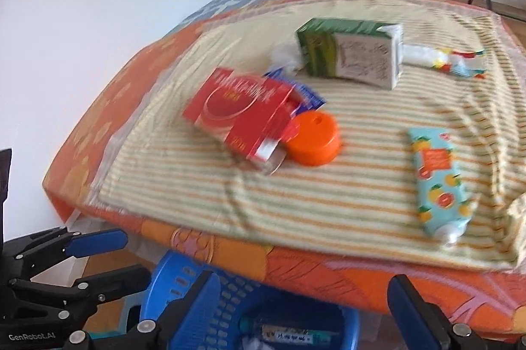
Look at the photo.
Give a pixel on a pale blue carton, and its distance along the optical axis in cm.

I can't spot any pale blue carton.

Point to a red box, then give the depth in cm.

<238, 111>, 23.5 cm

